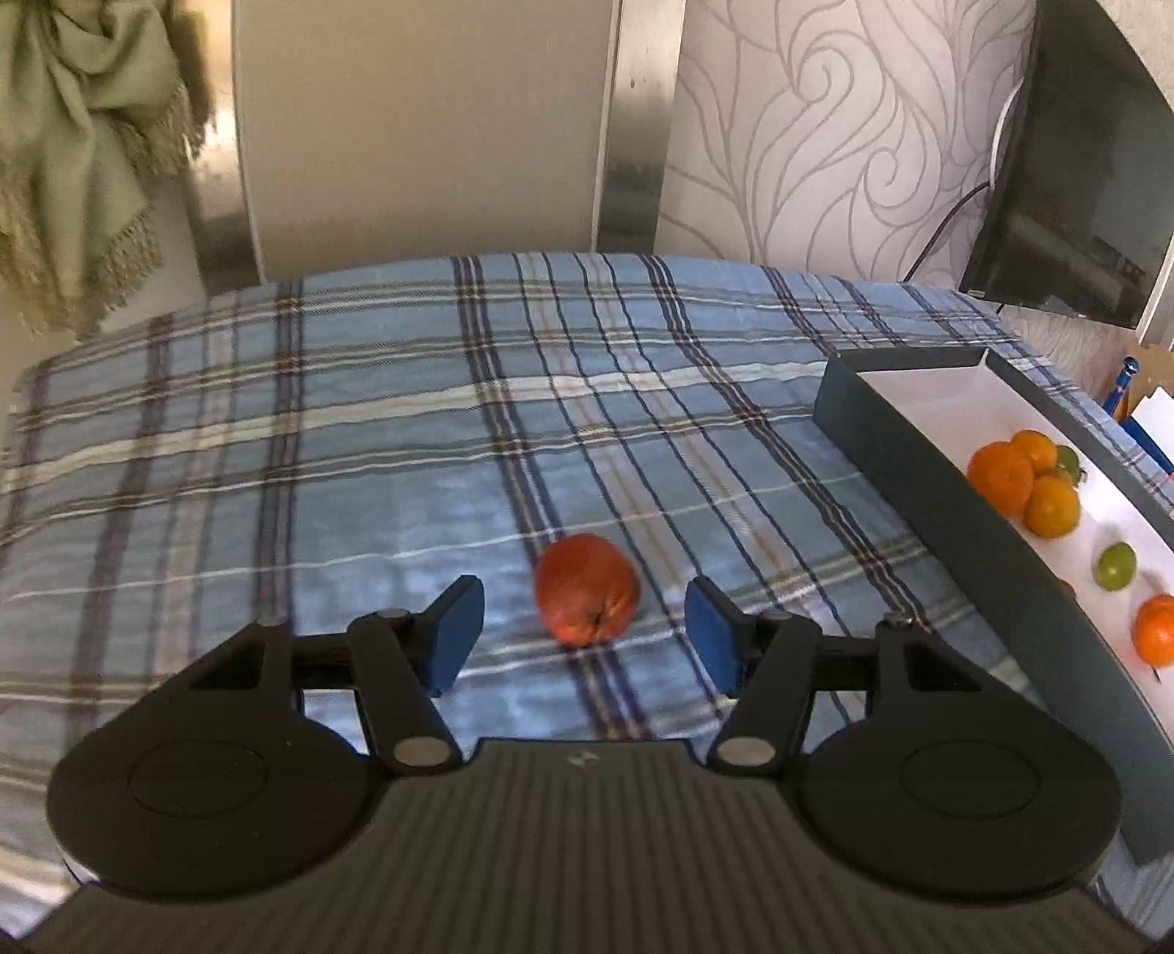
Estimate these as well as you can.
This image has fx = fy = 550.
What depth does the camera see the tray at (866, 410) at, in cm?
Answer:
24.0 centimeters
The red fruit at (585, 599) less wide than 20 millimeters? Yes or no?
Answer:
no
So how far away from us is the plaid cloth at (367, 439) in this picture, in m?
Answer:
0.237 meters
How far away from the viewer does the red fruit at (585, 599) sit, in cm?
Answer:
16.2 centimeters
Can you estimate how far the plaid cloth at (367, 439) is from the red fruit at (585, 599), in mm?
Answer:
135 millimeters
